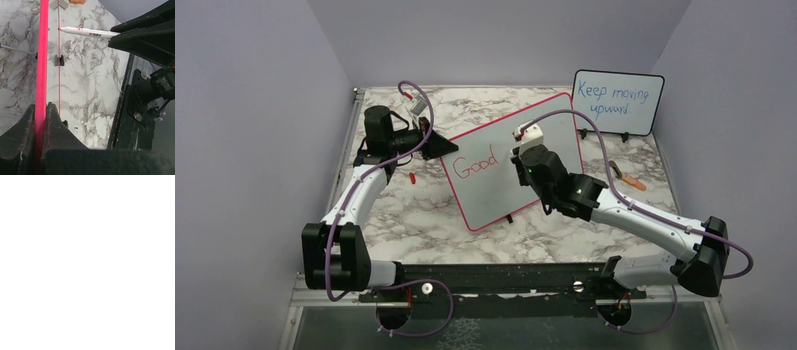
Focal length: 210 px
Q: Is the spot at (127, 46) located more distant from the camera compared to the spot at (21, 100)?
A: no
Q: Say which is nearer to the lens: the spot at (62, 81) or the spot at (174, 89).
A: the spot at (62, 81)
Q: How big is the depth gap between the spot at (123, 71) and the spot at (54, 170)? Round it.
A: ~0.67 m
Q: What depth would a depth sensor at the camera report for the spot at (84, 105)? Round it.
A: ~0.52 m
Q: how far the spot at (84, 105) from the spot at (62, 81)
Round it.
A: ~0.08 m
